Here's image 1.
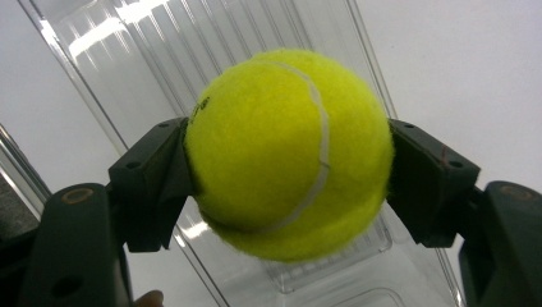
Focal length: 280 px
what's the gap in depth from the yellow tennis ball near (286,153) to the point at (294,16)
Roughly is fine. ~3 in.
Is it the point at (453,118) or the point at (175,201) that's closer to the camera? The point at (175,201).
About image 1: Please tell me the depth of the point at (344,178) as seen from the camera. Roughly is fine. ~3 in.
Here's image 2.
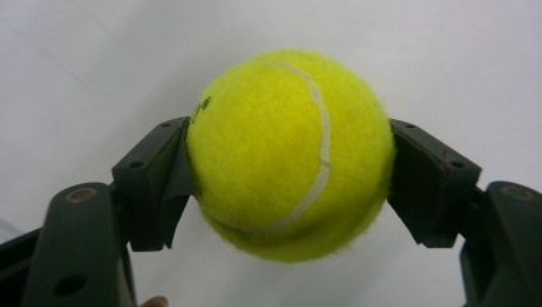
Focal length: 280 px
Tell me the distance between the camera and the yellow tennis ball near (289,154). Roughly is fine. ~3 in.
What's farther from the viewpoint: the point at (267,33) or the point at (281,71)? The point at (267,33).
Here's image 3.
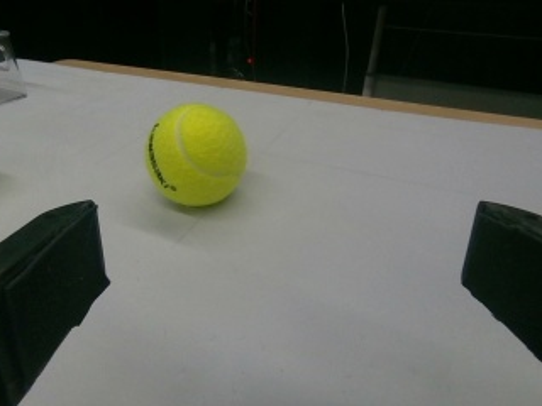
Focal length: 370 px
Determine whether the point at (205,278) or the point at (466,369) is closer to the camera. The point at (466,369).
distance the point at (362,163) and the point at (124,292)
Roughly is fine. ~8 in.
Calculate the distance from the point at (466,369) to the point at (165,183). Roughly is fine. ~7 in.
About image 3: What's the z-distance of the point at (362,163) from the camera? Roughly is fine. ~12 in.
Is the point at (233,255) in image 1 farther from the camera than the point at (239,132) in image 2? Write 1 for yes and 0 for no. 1
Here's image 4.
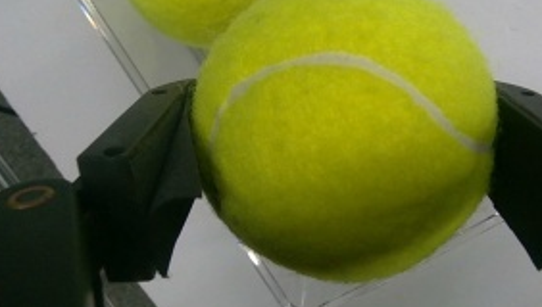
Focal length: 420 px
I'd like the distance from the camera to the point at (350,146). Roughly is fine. ~3 in.
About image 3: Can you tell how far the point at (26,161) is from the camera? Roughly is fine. ~12 in.
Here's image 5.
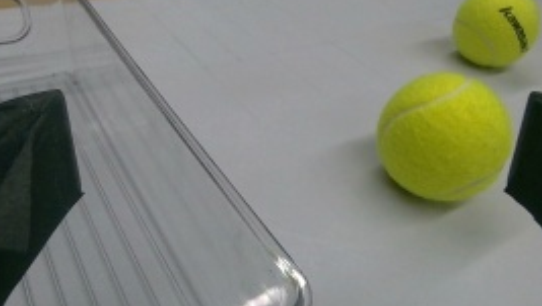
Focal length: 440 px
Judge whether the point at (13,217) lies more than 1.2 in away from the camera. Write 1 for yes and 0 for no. 1
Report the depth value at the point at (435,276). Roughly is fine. ~8 in.
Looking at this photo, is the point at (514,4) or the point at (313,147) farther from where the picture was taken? The point at (514,4).
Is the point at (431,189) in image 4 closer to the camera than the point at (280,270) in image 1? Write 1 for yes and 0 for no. 1
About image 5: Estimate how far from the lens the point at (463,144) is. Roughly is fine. ~8 in.
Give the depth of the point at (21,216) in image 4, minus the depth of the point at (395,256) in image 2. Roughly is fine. -4 in.
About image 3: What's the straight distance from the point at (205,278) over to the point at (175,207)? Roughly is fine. ~3 in.
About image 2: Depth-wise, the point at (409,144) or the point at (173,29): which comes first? The point at (409,144).
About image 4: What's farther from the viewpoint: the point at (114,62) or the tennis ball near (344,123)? The point at (114,62).
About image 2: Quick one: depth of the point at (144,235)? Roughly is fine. ~3 in.
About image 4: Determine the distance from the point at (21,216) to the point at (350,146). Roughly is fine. ~2 in.
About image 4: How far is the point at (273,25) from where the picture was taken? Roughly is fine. ~3 in.
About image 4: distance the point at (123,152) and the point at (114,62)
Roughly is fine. ~6 in.
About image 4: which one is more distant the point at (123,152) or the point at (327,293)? The point at (327,293).
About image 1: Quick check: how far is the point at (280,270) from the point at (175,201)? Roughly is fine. ~6 in.
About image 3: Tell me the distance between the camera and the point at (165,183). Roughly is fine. ~9 in.
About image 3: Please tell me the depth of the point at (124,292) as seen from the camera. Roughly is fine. ~7 in.
